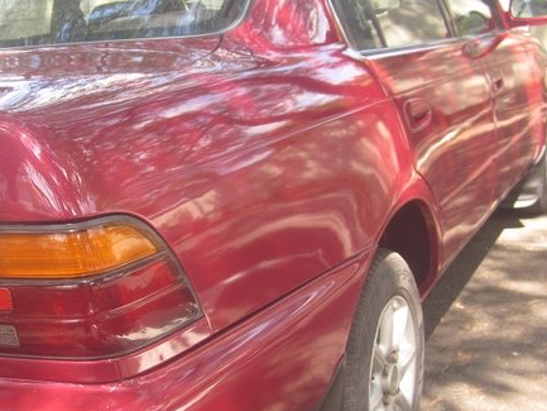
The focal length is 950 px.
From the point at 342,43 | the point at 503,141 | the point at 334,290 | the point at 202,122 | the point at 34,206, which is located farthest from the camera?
the point at 503,141

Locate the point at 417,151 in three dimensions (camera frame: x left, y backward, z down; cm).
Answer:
(-41, -278, -15)

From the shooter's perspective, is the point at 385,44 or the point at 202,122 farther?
the point at 385,44

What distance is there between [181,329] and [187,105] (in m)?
0.46

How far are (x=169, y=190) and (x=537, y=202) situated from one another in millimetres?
3960

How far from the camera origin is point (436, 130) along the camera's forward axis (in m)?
2.98

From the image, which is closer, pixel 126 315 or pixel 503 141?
pixel 126 315

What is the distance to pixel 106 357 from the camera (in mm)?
1629

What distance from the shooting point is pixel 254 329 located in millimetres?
1923

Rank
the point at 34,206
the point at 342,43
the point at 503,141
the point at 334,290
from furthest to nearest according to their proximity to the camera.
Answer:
the point at 503,141, the point at 342,43, the point at 334,290, the point at 34,206

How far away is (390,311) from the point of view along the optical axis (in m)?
2.67

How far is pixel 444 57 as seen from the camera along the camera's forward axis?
3.26 metres

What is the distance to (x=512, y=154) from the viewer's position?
4084 millimetres

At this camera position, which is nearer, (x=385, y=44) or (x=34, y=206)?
(x=34, y=206)

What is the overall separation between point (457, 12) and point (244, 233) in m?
2.31

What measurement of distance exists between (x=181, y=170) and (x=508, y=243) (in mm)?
3533

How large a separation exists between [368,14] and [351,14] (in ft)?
0.55

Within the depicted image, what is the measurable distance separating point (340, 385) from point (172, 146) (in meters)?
0.83

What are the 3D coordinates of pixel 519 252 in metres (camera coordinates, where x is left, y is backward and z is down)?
(-1.22, -4.84, 0.24)

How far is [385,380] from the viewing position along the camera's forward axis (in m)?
2.66

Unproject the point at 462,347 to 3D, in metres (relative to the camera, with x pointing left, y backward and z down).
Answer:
(-0.72, -3.67, 0.54)

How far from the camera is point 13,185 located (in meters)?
1.59

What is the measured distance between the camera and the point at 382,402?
104 inches
